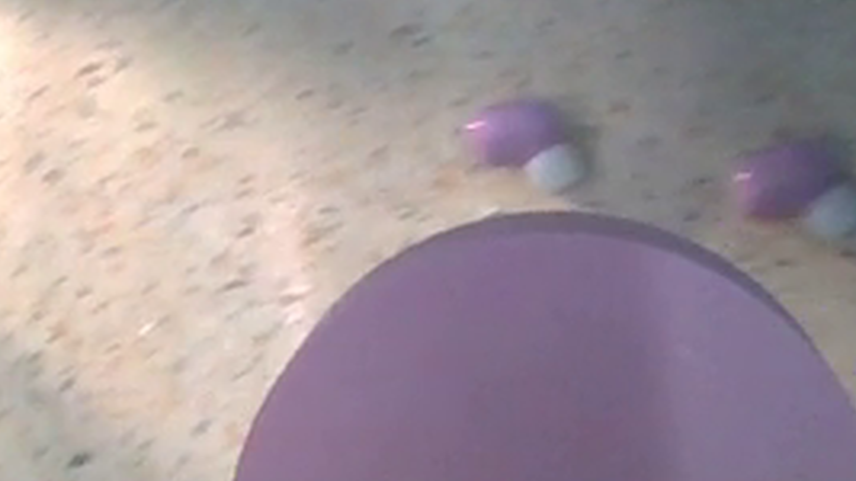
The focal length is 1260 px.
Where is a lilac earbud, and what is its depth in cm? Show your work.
Position in the image: (524, 133)
Edges: (477, 117), (586, 163)
Size in pixels = sqrt((586 - 477)^2 + (163 - 117)^2) = 118 px
Real size ≈ 2.7 cm
Depth = focal length * real size / size in pixels = 1260 * 2.7 / 118 = 28.8 cm
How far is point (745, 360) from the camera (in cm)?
7.1
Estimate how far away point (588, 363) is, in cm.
7.1
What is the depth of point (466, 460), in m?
0.071
